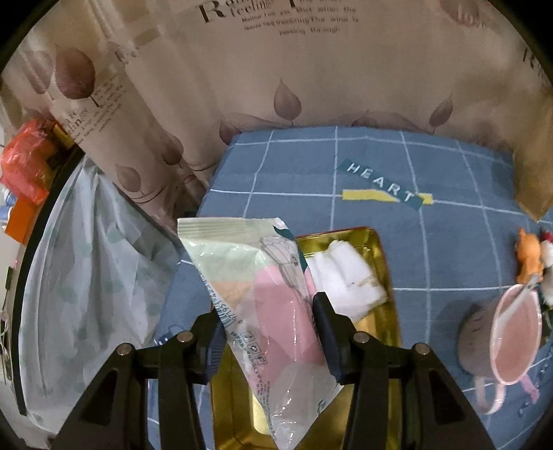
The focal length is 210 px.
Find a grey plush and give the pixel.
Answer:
[547,281]

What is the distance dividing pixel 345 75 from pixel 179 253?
773 mm

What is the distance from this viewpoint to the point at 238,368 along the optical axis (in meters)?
0.210

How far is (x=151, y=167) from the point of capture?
1.470 feet

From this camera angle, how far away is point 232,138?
16.16 inches

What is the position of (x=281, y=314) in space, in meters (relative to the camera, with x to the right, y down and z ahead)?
(0.004, 0.032, 0.086)

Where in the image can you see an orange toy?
(527, 257)

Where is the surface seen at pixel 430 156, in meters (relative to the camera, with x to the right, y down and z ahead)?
(0.267, -0.140, 0.265)

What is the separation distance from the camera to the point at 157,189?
481 mm

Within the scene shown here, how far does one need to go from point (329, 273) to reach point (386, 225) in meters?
0.108

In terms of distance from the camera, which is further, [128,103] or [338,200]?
[128,103]

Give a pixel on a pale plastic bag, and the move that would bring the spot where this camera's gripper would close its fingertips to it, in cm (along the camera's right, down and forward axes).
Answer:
(93, 277), offset (-51.0, 7.4, 30.5)

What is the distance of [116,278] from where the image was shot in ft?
1.661

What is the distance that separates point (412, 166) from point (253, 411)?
403 millimetres

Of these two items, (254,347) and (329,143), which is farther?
(329,143)

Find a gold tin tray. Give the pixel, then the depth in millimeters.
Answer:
[377, 250], 191 millimeters

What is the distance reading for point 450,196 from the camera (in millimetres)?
228

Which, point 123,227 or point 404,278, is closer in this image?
point 404,278

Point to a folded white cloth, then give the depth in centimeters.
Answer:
(349, 280), 20.4 centimeters

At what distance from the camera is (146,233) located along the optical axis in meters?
0.583

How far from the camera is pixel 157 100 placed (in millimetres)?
280

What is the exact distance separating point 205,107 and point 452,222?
475 millimetres
